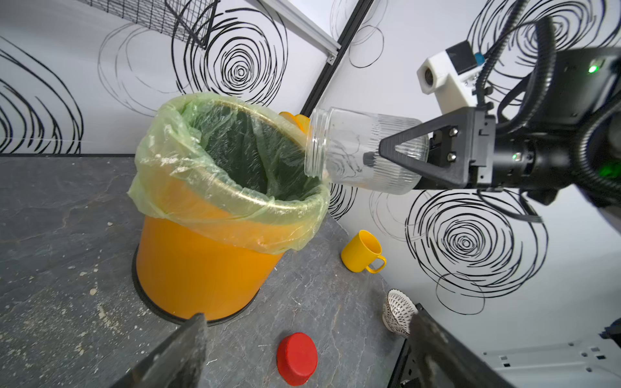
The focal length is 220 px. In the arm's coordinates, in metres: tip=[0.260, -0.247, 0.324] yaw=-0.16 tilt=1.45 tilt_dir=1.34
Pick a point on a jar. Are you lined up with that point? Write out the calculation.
Jar: pixel (353, 148)
Going straight down, the gripper lands: below the picture
Offset right in the picture: about 0.038 m
Offset up in the picture: about 0.161 m
Picture right, in the arm's axes = (cos(yaw), sin(yaw)) = (cos(-0.16), sin(-0.16)) = (0.987, -0.159)
Picture up, in the arm's axes = (-sin(yaw), cos(yaw)) = (0.159, 0.987)
Move = offset right * picture right + offset up * picture up = 0.038 * (0.987, -0.159) + 0.161 * (0.159, 0.987) = (0.063, 0.153) m
New position = tip + move = (0.260, -0.247) + (0.063, 0.153) = (0.323, -0.094) m
Length of the move = sqrt(0.063^2 + 0.153^2) = 0.165 m
Lined up (within 0.02 m)? 0.165 >= 0.02, so no
